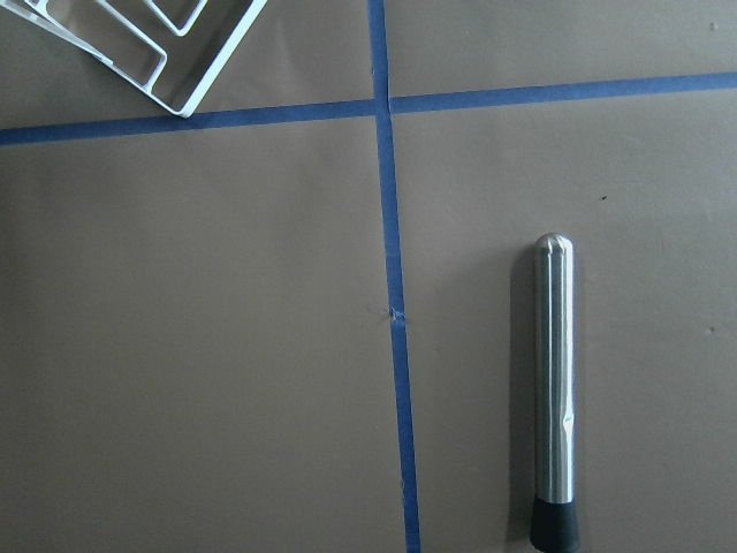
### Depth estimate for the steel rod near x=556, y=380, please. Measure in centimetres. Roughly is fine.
Depth: 35 cm.

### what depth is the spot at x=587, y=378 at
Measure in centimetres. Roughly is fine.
Depth: 35 cm.

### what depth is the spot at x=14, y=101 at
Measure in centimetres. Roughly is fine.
The camera is 33 cm from the spot at x=14, y=101.

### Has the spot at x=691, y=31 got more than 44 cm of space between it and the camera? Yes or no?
No.

